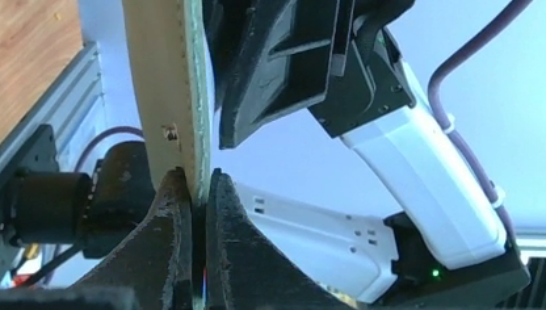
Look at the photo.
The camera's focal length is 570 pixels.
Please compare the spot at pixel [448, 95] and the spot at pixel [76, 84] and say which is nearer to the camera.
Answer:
the spot at pixel [76, 84]
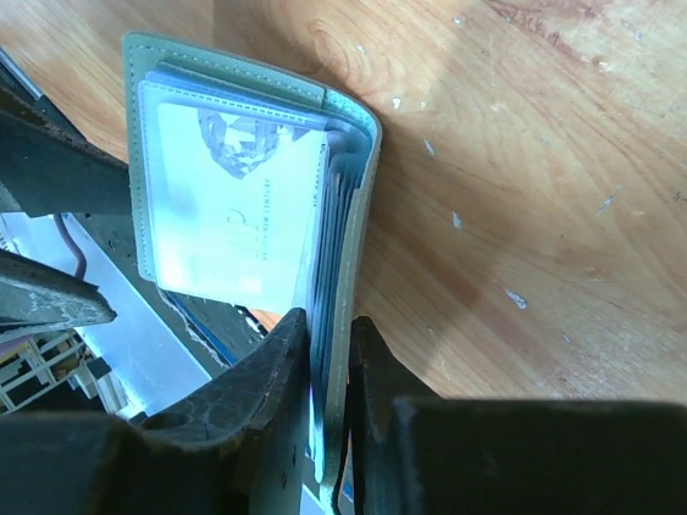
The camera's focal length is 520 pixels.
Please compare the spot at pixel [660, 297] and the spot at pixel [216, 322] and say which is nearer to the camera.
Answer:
the spot at pixel [660, 297]
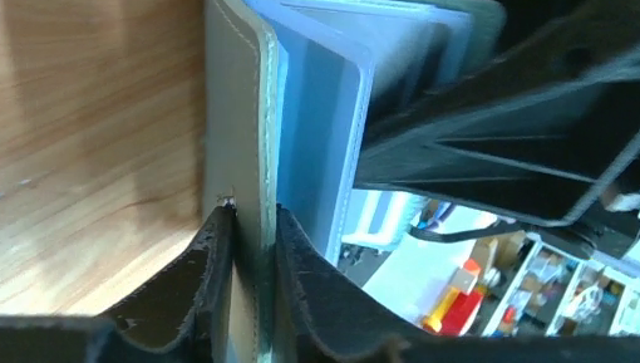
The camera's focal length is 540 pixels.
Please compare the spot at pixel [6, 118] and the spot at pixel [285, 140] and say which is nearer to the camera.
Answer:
the spot at pixel [6, 118]
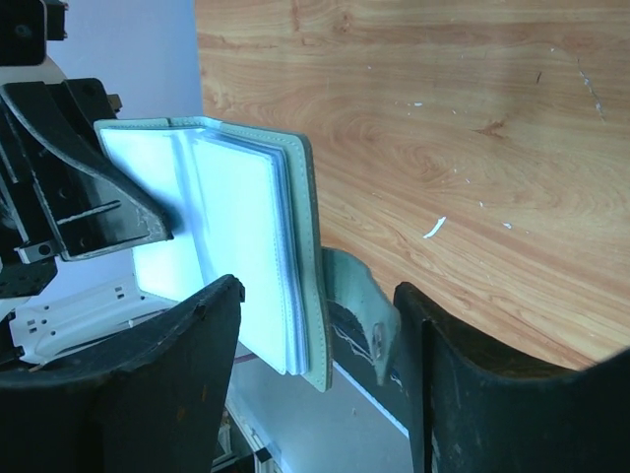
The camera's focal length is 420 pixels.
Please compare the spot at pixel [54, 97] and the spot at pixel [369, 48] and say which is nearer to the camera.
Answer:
the spot at pixel [54, 97]
